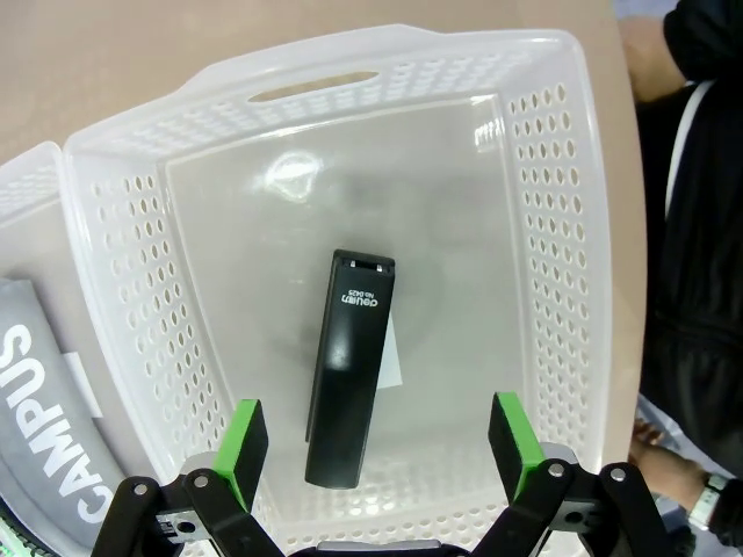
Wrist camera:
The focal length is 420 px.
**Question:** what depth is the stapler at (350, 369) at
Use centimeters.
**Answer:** 19.6 centimeters

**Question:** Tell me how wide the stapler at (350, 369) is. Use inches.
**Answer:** 1.1 inches

